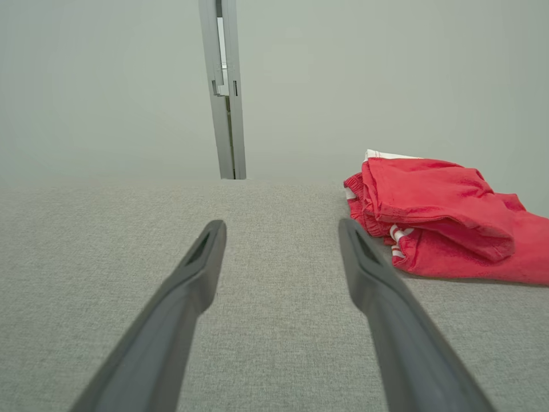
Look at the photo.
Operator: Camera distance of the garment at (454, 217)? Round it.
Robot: About 25 centimetres
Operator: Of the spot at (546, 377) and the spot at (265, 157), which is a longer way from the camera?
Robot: The spot at (265, 157)
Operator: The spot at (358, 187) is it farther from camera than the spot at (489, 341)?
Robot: Yes
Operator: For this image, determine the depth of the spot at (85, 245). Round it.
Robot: About 32 centimetres
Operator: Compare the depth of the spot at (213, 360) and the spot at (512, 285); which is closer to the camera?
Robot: The spot at (213, 360)
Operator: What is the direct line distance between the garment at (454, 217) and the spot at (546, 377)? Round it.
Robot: About 13 centimetres
